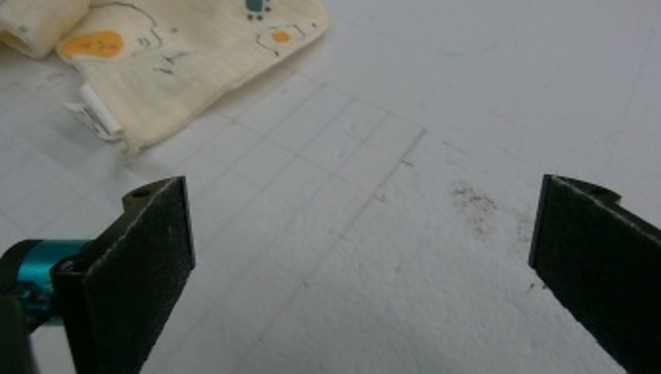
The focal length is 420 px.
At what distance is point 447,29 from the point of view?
0.25 meters

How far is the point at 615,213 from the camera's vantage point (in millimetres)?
73

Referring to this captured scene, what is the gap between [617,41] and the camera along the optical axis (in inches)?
9.74

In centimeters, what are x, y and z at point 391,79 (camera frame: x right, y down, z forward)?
(3.2, -5.7, 22.2)

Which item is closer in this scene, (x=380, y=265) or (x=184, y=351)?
(x=184, y=351)

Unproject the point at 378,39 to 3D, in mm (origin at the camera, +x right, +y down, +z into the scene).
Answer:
(28, -87, 246)

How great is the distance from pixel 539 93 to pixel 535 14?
0.08 metres

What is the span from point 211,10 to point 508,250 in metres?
0.20

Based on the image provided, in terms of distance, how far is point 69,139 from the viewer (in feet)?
0.63

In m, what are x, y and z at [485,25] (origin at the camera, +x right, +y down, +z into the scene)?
(0.095, -0.099, 0.256)

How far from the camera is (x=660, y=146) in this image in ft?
0.64

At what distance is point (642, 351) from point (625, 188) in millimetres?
134

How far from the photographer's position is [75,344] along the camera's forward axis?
6.2 centimetres

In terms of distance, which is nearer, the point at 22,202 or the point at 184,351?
the point at 184,351

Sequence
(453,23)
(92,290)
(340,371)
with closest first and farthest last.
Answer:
1. (92,290)
2. (340,371)
3. (453,23)

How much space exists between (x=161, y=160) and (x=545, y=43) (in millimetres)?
222

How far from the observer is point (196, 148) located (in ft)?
0.62

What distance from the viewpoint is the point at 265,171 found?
0.18 meters

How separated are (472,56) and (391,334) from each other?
167 millimetres

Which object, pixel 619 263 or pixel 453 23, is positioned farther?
pixel 453 23

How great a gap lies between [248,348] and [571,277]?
0.10 m

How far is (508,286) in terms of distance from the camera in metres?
0.15

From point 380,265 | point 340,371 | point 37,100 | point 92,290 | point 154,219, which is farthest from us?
point 37,100
